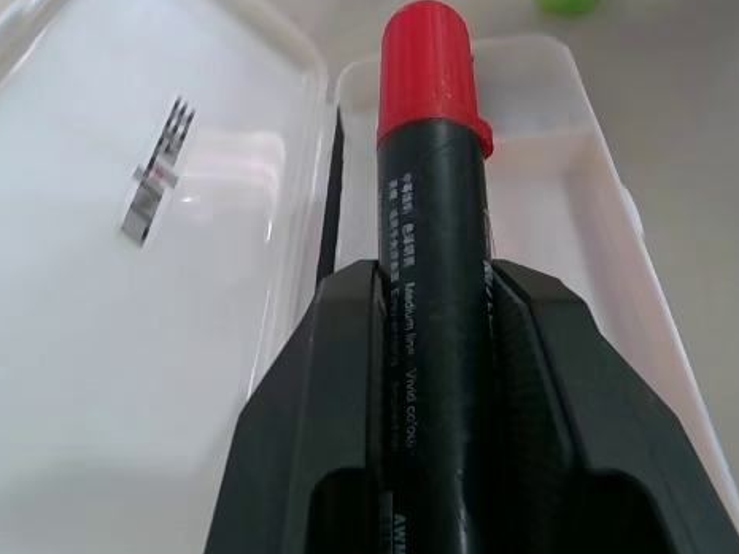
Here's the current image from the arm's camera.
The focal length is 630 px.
Determine whether the spot at [464, 281] is positioned at a distance of less than 16 cm from the camera.
Answer:
yep
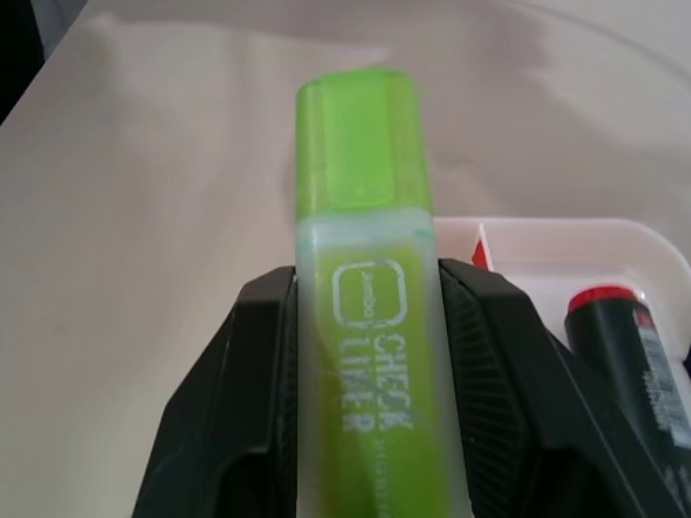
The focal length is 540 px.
Determine whether the spot at [300, 40] is positioned at a distance of less than 40 cm from the camera.
Answer:
yep
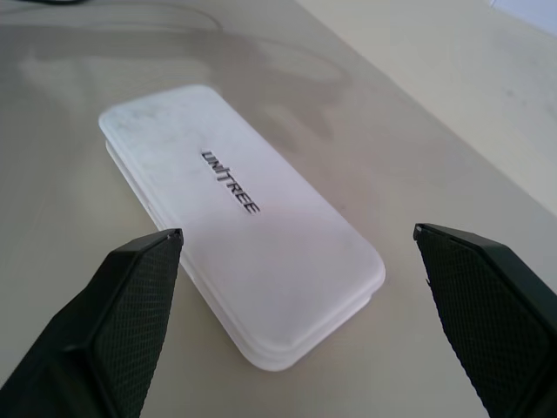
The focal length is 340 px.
Determine whether the spot at [181, 134] is positioned at a distance of less than 10 cm from the camera.
Answer:
nope
